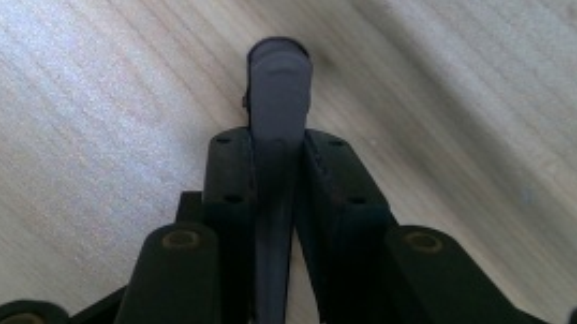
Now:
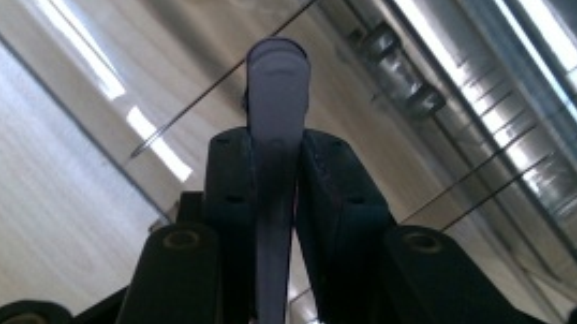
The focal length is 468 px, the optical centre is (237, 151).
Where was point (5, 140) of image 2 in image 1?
out of view
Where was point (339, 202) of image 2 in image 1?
on the gripper
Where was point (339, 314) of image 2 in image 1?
on the gripper
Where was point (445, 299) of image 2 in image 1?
on the gripper
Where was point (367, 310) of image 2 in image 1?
on the gripper
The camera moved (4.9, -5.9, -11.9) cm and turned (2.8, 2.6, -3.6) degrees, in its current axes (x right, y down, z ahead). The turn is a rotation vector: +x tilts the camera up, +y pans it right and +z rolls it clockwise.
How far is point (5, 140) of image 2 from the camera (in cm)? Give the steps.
In image 1: out of view, so can't triangulate
Estimated depth ≈ 21.3 cm
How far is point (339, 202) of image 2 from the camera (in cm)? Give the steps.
In image 1: it moves with the camera, so can't triangulate
Estimated depth ≈ 7.6 cm
